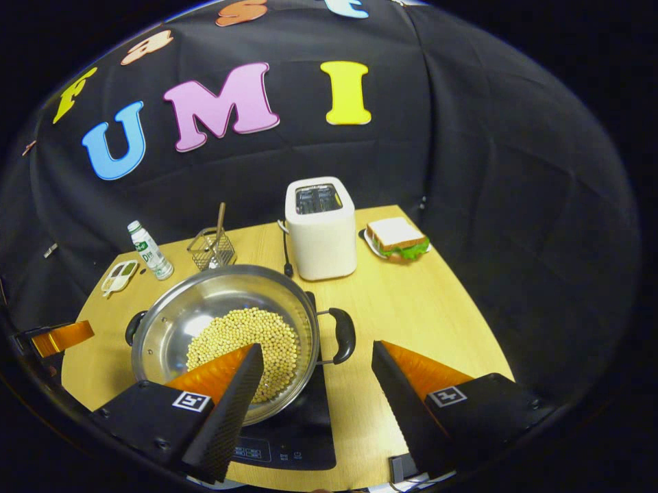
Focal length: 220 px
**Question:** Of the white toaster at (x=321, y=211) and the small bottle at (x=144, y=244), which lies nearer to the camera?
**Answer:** white toaster

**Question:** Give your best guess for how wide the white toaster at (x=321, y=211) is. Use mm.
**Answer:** 115

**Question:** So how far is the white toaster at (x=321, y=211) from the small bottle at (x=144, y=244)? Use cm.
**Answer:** 48.1

